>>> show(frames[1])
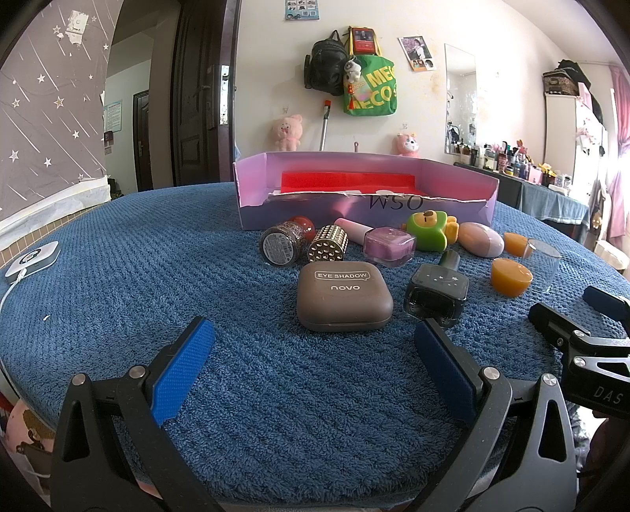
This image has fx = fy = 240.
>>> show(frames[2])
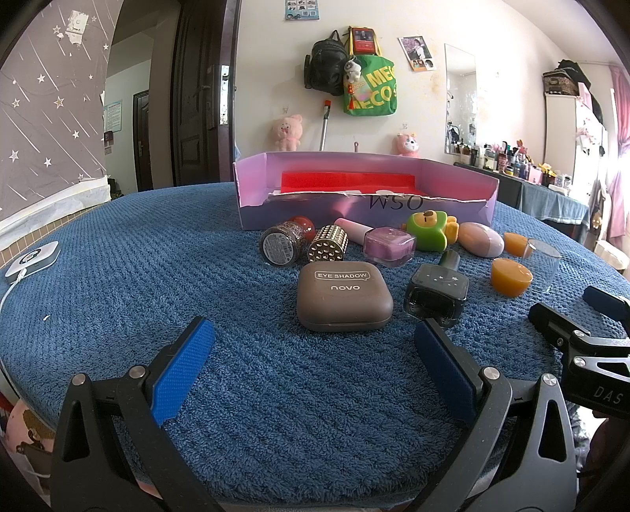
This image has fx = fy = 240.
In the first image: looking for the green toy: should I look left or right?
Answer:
right
